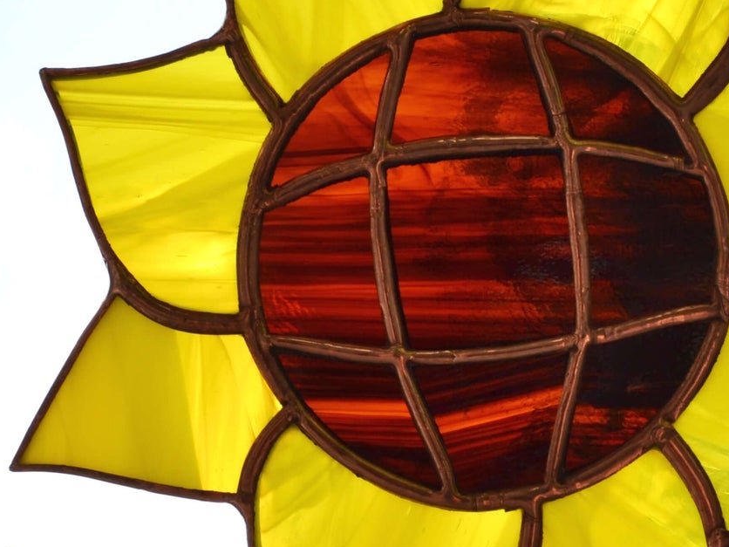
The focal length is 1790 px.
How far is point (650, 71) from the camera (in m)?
0.301
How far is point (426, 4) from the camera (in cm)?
30.0
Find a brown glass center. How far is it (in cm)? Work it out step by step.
Position in the image: (486, 260)
Edge pixels: (482, 22), (490, 499)
Size in pixels = √((490 - 482)² + (499 - 22)²) = 477 px
Actual size ≈ 8.0 cm
Distance from the camera = focal length · actual size / size in pixels = 1790 · 8.0 / 477 = 30.0 cm
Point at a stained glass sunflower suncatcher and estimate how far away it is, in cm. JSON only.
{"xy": [500, 273], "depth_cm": 30.2}
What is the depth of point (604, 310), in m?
0.302
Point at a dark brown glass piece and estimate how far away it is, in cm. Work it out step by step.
Position in the image: (481, 251)
Edge pixels: (459, 158), (504, 342)
Size in pixels = √((504 - 459)² + (342 - 158)²) = 189 px
Actual size ≈ 3.2 cm
Distance from the camera = focal length · actual size / size in pixels = 1790 · 3.2 / 189 = 30.3 cm
